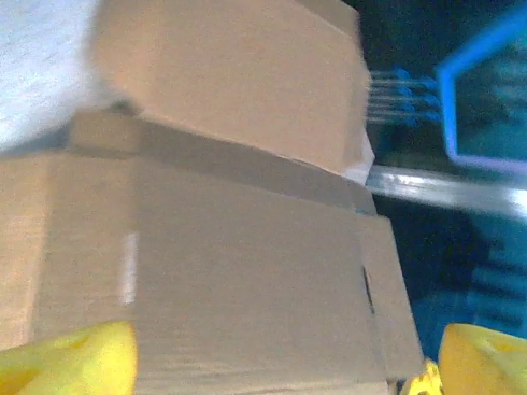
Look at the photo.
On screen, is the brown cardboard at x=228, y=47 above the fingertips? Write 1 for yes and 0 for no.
1

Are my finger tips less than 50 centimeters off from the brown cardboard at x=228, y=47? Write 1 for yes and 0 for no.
1

